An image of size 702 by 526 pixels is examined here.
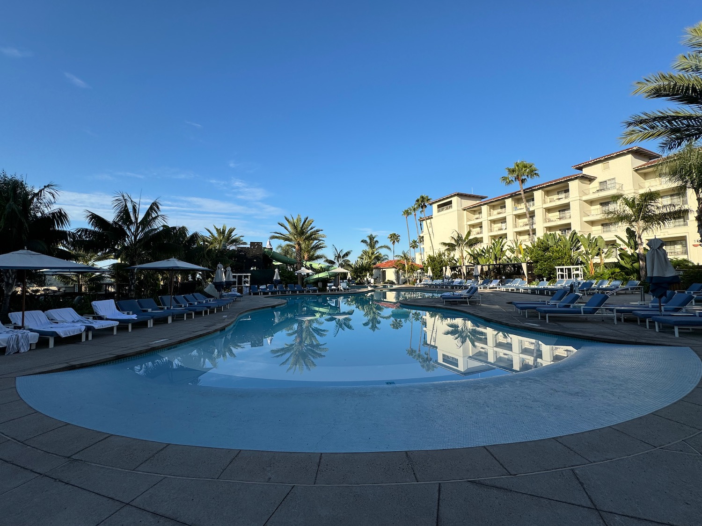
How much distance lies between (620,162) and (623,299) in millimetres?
22638

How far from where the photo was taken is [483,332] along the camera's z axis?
34.0 feet

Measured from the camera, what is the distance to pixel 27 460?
273 cm

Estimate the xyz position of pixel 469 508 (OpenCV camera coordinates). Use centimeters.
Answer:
(73, 152, 205)

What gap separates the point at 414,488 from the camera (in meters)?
2.28

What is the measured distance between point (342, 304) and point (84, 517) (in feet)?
64.2

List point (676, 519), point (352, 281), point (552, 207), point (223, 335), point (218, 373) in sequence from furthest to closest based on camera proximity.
point (352, 281) → point (552, 207) → point (223, 335) → point (218, 373) → point (676, 519)

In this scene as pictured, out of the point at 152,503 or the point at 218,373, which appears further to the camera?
the point at 218,373

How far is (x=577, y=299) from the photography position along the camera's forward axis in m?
11.0

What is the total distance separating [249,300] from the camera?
844 inches

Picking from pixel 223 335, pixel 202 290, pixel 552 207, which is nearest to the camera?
pixel 223 335

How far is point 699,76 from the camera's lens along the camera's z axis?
30.0ft

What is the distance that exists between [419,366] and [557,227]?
38.4 m

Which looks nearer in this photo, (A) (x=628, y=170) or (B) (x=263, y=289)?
(B) (x=263, y=289)

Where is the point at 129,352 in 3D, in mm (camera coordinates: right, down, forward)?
(-4472, 1813, 6695)

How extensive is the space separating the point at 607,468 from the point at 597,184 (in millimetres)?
40544

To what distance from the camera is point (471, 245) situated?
133ft

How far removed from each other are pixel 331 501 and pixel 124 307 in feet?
37.1

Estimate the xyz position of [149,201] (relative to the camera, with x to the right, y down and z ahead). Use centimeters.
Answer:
(-949, -288, 1559)

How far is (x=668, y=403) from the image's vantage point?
3.70m

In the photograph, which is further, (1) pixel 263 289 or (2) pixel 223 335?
(1) pixel 263 289

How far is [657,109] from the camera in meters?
9.82

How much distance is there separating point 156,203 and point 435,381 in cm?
1528
